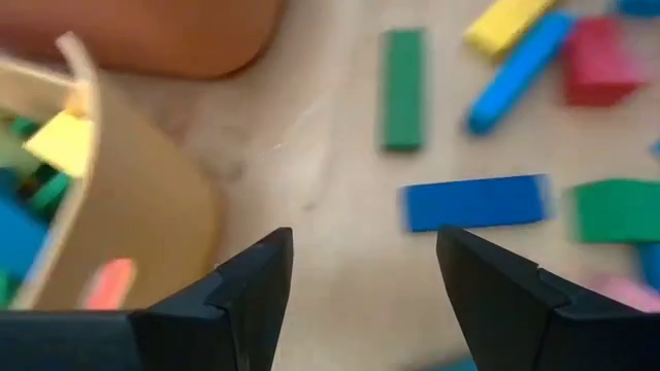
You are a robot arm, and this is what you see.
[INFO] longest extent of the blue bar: 7 cm
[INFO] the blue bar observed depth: 17 cm
